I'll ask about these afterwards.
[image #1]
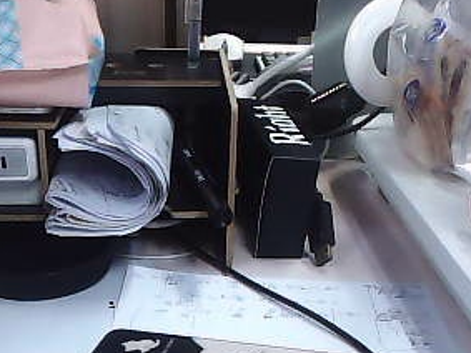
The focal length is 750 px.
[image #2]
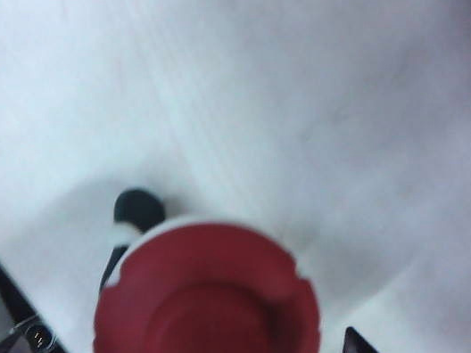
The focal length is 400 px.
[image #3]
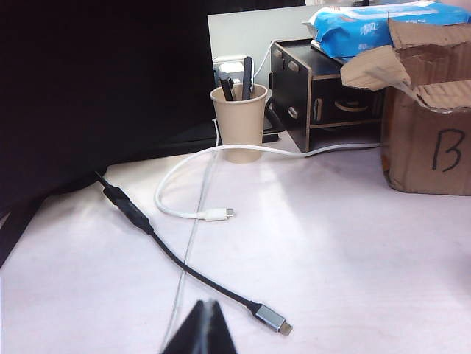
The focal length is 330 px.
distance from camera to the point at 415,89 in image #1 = 557 mm.
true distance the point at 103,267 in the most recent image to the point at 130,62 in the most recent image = 225 mm.
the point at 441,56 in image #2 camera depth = 188 mm.
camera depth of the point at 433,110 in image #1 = 544 mm.
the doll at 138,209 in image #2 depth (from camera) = 162 mm.
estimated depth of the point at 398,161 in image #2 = 186 mm.
